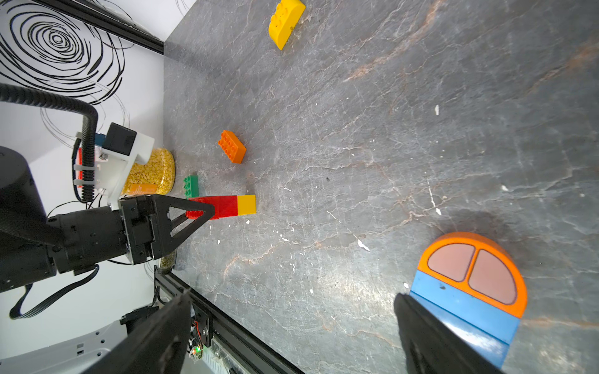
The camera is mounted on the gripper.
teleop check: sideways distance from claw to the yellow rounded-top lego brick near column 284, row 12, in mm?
17 to the left
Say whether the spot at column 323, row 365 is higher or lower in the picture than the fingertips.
lower
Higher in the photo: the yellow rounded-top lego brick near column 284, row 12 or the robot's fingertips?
the yellow rounded-top lego brick near column 284, row 12
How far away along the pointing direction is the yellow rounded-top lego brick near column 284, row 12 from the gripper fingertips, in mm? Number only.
317
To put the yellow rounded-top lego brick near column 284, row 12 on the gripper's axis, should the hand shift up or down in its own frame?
up
